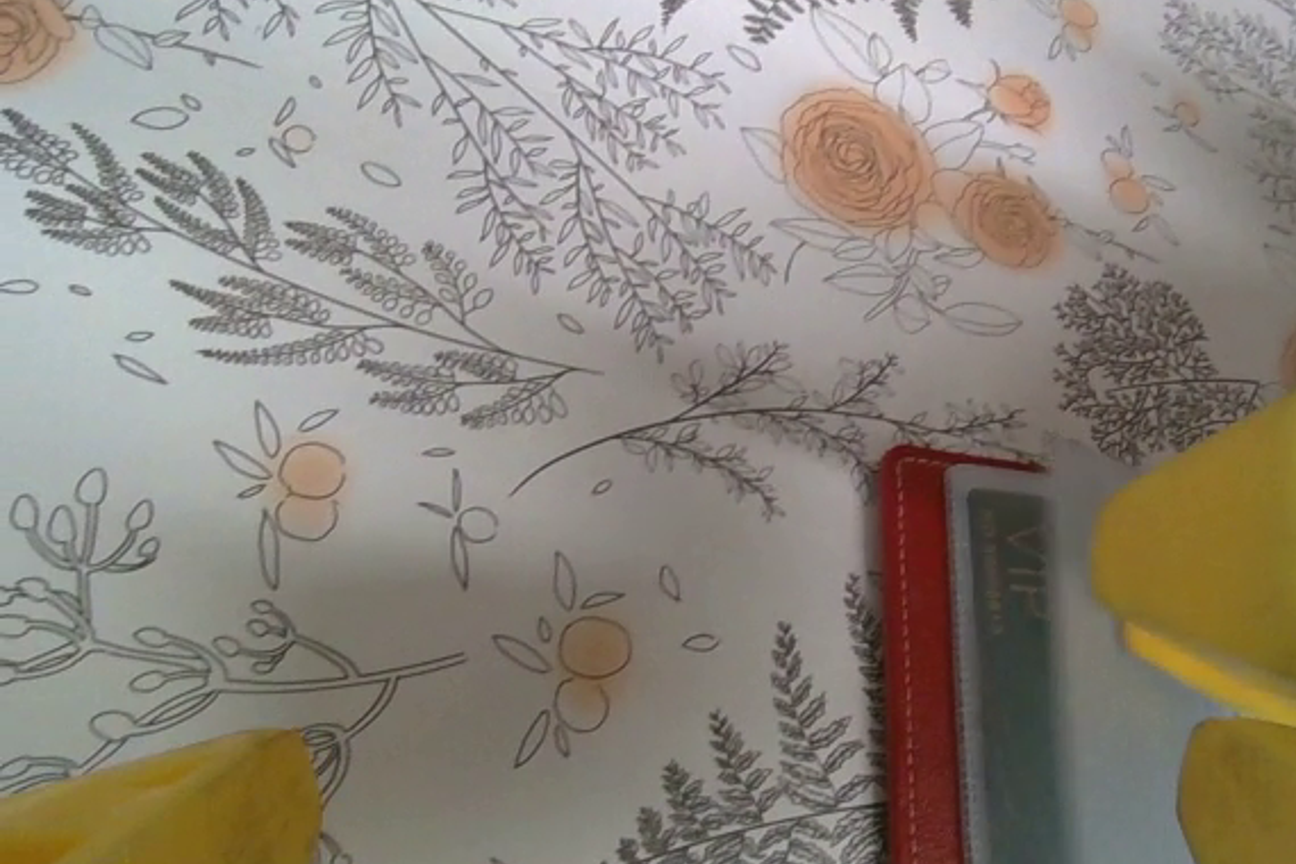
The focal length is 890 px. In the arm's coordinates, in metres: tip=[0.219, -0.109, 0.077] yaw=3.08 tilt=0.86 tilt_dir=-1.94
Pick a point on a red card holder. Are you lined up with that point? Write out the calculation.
Red card holder: pixel (926, 835)
Going straight down, the gripper lands at: (622, 767)
Gap right in the image ≈ 0.055 m
Gap up in the image ≈ -0.012 m
Image right, in the arm's axes = (cos(yaw), sin(yaw)) = (cos(3.08), sin(3.08)) = (-0.998, 0.062)
Image up, in the arm's axes = (-sin(yaw), cos(yaw)) = (-0.062, -0.998)
Move = gap right × image right + gap up × image up = 0.055 × (-0.998, 0.062) + (-0.012) × (-0.062, -0.998) = (-0.054, 0.015) m
Goal = tip + move = (0.219, -0.109) + (-0.054, 0.015) = (0.165, -0.094) m
Distance to move = √((-0.054)² + 0.015²) = 0.056 m
Lined up (within 0.02 m)? 0.056 ≥ 0.02, so no
